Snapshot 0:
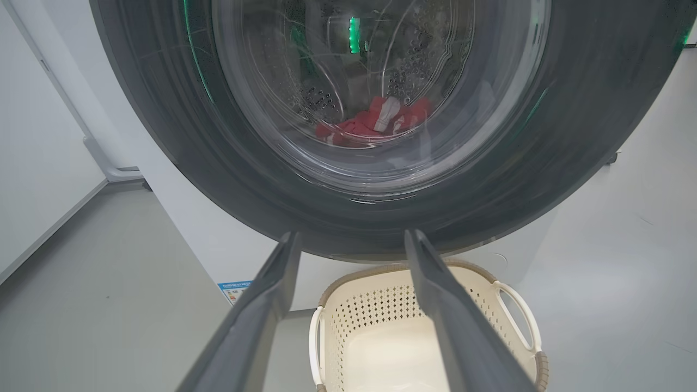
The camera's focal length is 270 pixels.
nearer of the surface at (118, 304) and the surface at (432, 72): surface at (432, 72)
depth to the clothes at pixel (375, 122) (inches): 15.2
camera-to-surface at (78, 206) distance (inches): 31.4
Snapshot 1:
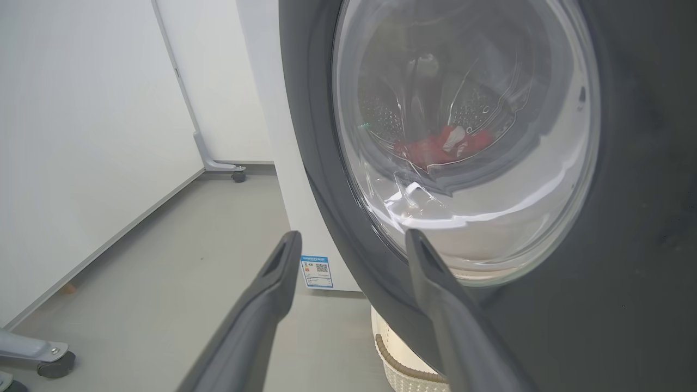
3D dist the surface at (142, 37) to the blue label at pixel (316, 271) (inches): 34.6
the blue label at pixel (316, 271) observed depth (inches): 22.7
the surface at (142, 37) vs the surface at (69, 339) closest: surface at (69, 339)
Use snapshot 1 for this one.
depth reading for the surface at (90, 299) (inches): 25.0
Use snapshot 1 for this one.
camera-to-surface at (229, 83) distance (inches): 36.3
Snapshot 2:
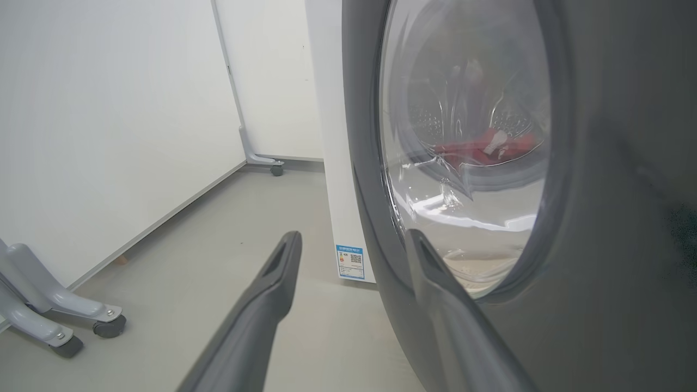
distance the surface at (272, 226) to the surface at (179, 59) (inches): 23.5
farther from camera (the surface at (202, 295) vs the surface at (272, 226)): surface at (272, 226)
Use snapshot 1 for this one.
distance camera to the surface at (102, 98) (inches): 28.5
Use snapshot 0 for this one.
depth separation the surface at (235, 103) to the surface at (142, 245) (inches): 16.3
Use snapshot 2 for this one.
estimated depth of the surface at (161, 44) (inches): 30.0
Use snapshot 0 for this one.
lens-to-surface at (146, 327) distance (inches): 19.8
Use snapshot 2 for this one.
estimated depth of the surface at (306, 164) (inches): 46.5
